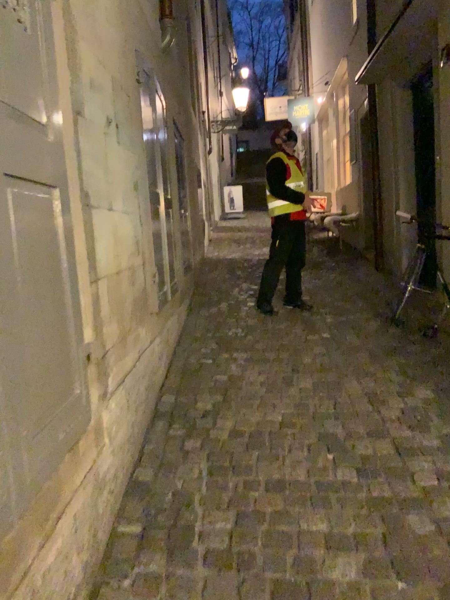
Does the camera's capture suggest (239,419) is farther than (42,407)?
Yes

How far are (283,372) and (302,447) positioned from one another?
0.96 meters

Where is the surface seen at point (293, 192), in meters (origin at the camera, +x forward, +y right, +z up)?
(4.64, 0.64, 0.94)

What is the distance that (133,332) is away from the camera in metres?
2.56

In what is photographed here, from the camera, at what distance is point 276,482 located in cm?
207

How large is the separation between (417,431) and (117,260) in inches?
65.4

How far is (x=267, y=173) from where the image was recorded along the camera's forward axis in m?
4.63

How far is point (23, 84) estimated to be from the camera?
1.28 metres

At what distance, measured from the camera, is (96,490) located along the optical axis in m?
1.64

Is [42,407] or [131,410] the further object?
[131,410]

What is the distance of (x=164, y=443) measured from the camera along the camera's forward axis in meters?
2.40

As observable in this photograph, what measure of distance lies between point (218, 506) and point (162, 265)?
76.1 inches

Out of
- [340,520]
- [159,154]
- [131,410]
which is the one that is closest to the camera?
[340,520]

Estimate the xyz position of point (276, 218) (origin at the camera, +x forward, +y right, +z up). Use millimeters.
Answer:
(4711, 496, 712)

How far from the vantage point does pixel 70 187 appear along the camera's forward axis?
62.2 inches

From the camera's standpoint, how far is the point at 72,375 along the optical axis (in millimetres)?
1521

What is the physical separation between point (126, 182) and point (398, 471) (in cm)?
186

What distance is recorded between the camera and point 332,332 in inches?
159

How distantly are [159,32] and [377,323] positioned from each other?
3.01 meters

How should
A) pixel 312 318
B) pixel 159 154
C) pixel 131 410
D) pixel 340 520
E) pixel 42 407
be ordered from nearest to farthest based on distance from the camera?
pixel 42 407, pixel 340 520, pixel 131 410, pixel 159 154, pixel 312 318

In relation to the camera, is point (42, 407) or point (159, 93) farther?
point (159, 93)

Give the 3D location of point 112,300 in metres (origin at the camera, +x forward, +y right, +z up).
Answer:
(2.15, -0.48, -0.03)

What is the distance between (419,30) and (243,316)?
2.90m
